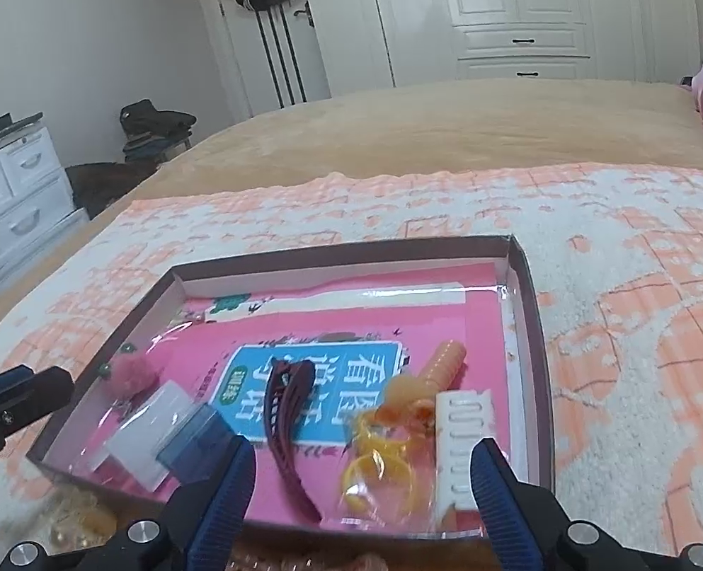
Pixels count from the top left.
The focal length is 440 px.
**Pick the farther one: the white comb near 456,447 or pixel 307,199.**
pixel 307,199

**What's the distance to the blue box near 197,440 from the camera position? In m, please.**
0.211

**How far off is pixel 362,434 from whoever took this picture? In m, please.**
0.203

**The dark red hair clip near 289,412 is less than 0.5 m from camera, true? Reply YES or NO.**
YES

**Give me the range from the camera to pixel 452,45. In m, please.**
2.229

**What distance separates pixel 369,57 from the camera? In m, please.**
2.373

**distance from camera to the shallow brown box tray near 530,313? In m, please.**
0.238

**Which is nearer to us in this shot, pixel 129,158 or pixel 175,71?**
pixel 129,158

